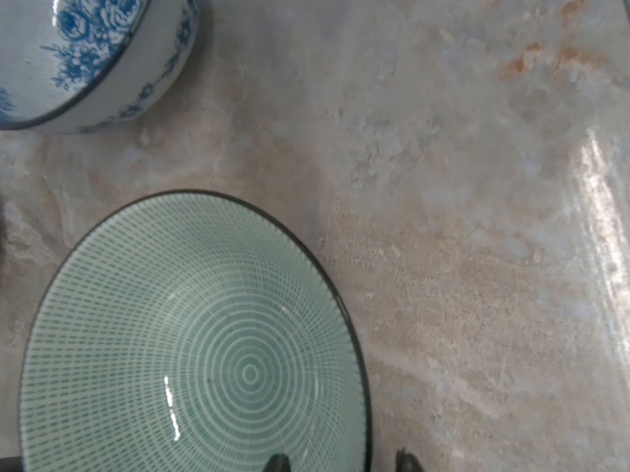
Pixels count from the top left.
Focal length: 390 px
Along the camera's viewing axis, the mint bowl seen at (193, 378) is 15.8 cm out.
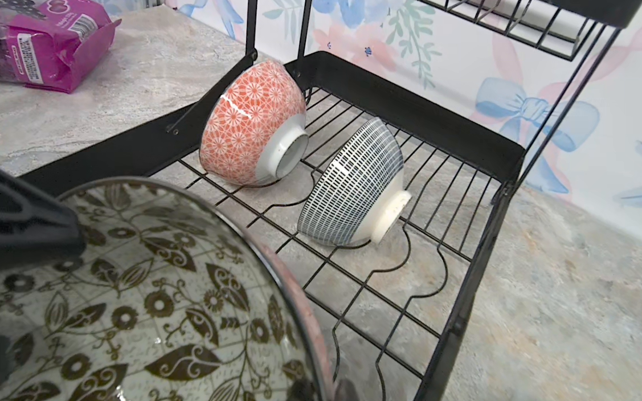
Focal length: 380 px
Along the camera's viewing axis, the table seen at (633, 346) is 36.0 cm out.
